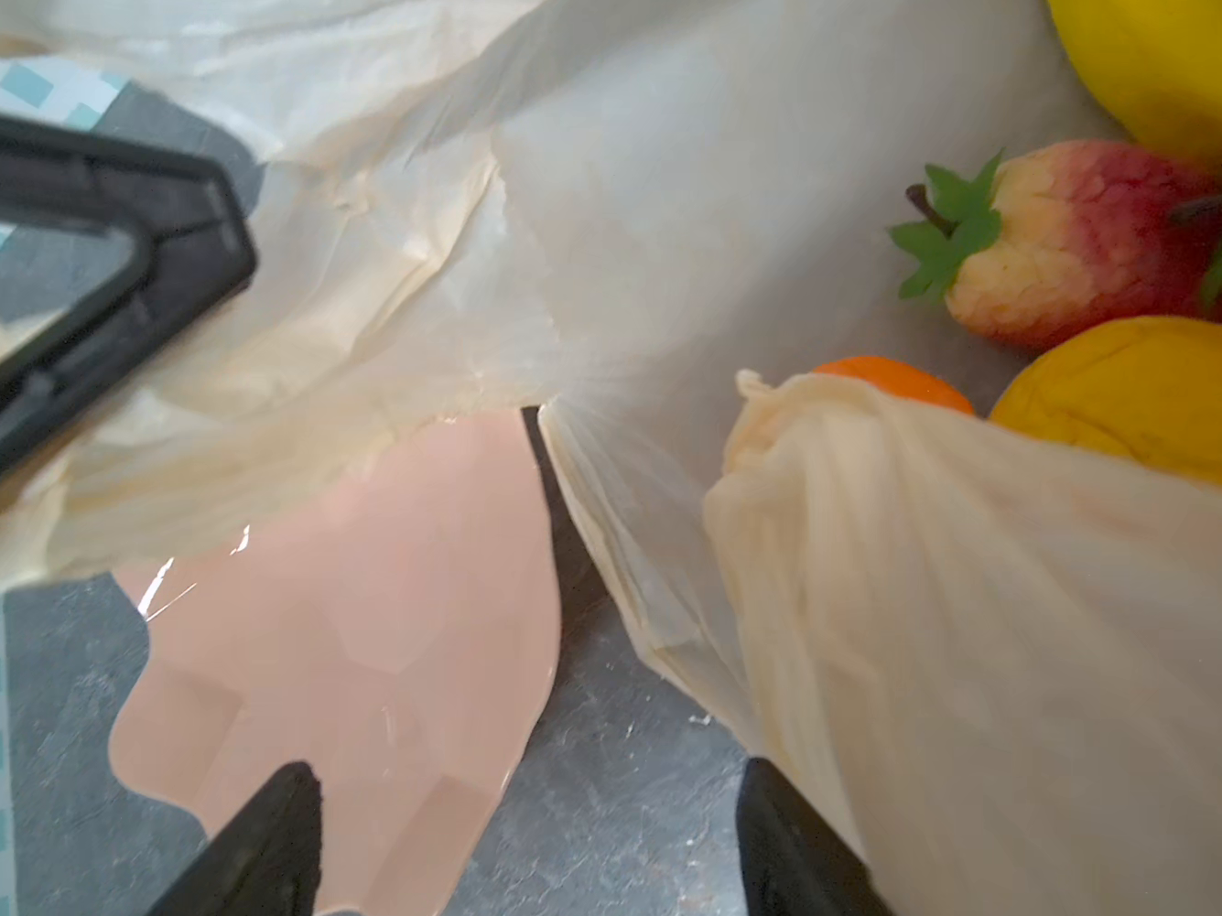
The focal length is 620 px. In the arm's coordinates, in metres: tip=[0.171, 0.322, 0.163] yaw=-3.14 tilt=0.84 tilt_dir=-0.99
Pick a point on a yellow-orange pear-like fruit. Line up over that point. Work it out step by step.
Yellow-orange pear-like fruit: pixel (1206, 440)
Going straight down, the gripper lands at: (740, 681)
Gap right in the picture ≈ 0.106 m
Gap up in the picture ≈ 0.056 m
Picture right, in the arm's axes = (cos(yaw), sin(yaw)) = (cos(-3.14), sin(-3.14)) = (-1.000, -0.002)
Picture up, in the arm's axes = (-sin(yaw), cos(yaw)) = (0.002, -1.000)
Move = gap right * picture right + gap up * picture up = 0.106 * (-1.000, -0.002) + 0.056 * (0.002, -1.000) = (-0.106, -0.056) m
New position = tip + move = (0.171, 0.322) + (-0.106, -0.056) = (0.065, 0.266) m
Distance to move = sqrt((-0.106)^2 + (-0.056)^2) = 0.120 m
Lined up before moving (within 0.02 m)? 0.120 >= 0.02, so no
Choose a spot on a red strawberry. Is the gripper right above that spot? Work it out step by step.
Red strawberry: pixel (1073, 241)
Going straight down, the gripper lands at: (740, 681)
Gap right in the picture ≈ 0.096 m
Gap up in the picture ≈ 0.106 m
Picture right, in the arm's axes = (cos(yaw), sin(yaw)) = (cos(-3.14), sin(-3.14)) = (-1.000, -0.002)
Picture up, in the arm's axes = (-sin(yaw), cos(yaw)) = (0.002, -1.000)
Move = gap right * picture right + gap up * picture up = 0.096 * (-1.000, -0.002) + 0.106 * (0.002, -1.000) = (-0.096, -0.106) m
New position = tip + move = (0.171, 0.322) + (-0.096, -0.106) = (0.075, 0.216) m
Distance to move = sqrt((-0.096)^2 + (-0.106)^2) = 0.143 m
Lined up (within 0.02 m)? 0.143 >= 0.02, so no
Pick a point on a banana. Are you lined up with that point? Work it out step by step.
Banana: pixel (1185, 30)
Going straight down, the gripper lands at: (740, 681)
Gap right in the picture ≈ 0.126 m
Gap up in the picture ≈ 0.155 m
Picture right, in the arm's axes = (cos(yaw), sin(yaw)) = (cos(-3.14), sin(-3.14)) = (-1.000, -0.002)
Picture up, in the arm's axes = (-sin(yaw), cos(yaw)) = (0.002, -1.000)
Move = gap right * picture right + gap up * picture up = 0.126 * (-1.000, -0.002) + 0.155 * (0.002, -1.000) = (-0.126, -0.155) m
New position = tip + move = (0.171, 0.322) + (-0.126, -0.155) = (0.045, 0.167) m
Distance to move = sqrt((-0.126)^2 + (-0.155)^2) = 0.200 m
Lined up (within 0.02 m)? 0.200 >= 0.02, so no
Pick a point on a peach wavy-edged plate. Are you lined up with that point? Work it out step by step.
Peach wavy-edged plate: pixel (368, 612)
Going straight down, the gripper lands at: (740, 681)
Gap right in the picture ≈ -0.176 m
Gap up in the picture ≈ 0.020 m
Picture right, in the arm's axes = (cos(yaw), sin(yaw)) = (cos(-3.14), sin(-3.14)) = (-1.000, -0.002)
Picture up, in the arm's axes = (-sin(yaw), cos(yaw)) = (0.002, -1.000)
Move = gap right * picture right + gap up * picture up = -0.176 * (-1.000, -0.002) + 0.020 * (0.002, -1.000) = (0.176, -0.020) m
New position = tip + move = (0.171, 0.322) + (0.176, -0.020) = (0.347, 0.302) m
Distance to move = sqrt(0.176^2 + (-0.020)^2) = 0.177 m
Lined up (within 0.02 m)? 0.177 >= 0.02, so no
